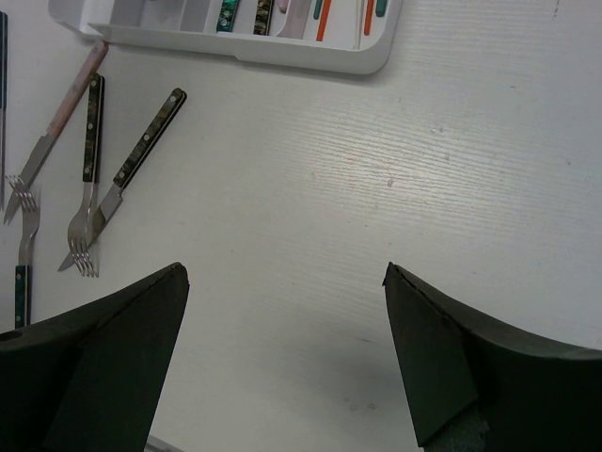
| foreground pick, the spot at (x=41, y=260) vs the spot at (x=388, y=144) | spot at (x=388, y=144) |
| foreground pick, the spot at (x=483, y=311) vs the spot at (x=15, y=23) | spot at (x=483, y=311) |
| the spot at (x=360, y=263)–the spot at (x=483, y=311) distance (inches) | 3.8 |
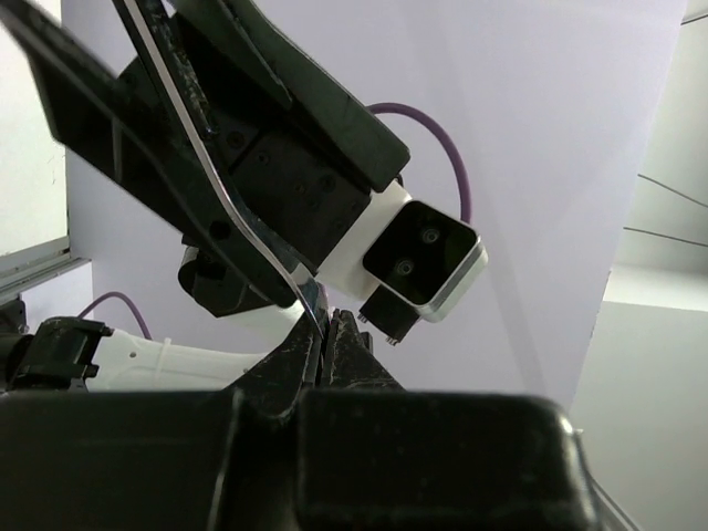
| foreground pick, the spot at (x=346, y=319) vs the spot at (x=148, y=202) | spot at (x=346, y=319) |
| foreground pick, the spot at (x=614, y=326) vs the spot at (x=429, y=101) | spot at (x=429, y=101) |
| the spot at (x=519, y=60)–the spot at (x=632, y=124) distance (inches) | 9.3 |
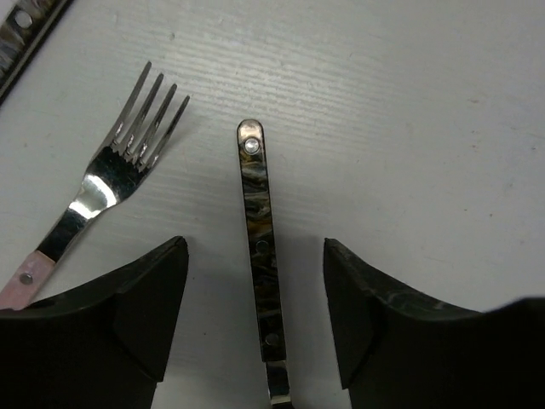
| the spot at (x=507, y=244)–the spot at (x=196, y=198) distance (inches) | 6.3 |
